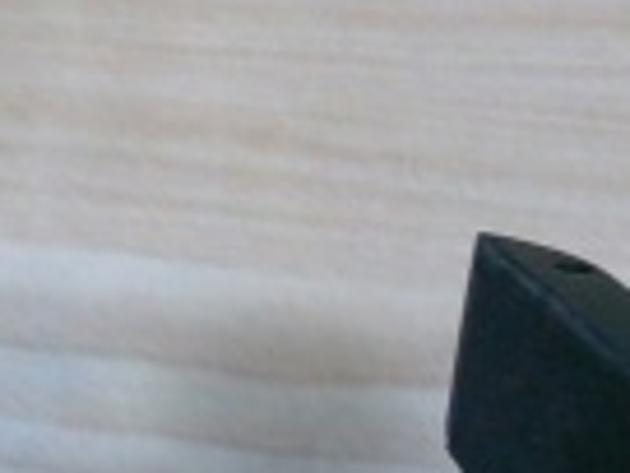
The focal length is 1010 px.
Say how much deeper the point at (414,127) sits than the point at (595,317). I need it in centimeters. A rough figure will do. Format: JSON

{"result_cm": 9}

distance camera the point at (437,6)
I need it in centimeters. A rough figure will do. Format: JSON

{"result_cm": 20}

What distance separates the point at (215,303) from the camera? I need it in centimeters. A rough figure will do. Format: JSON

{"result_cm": 16}

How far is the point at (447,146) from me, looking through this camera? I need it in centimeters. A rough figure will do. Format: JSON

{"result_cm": 18}

